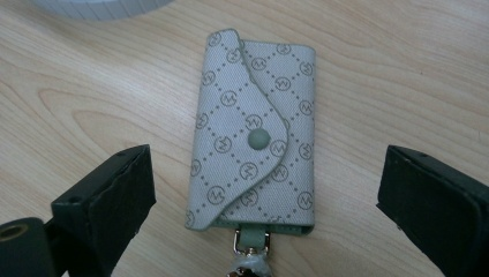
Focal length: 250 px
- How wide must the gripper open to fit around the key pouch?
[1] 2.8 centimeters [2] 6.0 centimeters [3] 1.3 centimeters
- 2
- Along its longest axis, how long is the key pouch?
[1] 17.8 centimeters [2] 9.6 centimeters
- 2
